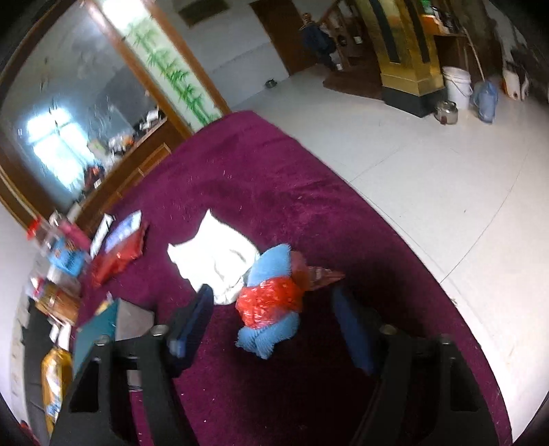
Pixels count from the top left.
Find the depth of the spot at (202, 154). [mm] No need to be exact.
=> roughly 410 mm
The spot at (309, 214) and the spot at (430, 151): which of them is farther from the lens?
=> the spot at (430, 151)
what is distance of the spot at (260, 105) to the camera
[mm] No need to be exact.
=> roughly 2944 mm
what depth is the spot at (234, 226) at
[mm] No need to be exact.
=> roughly 220 mm
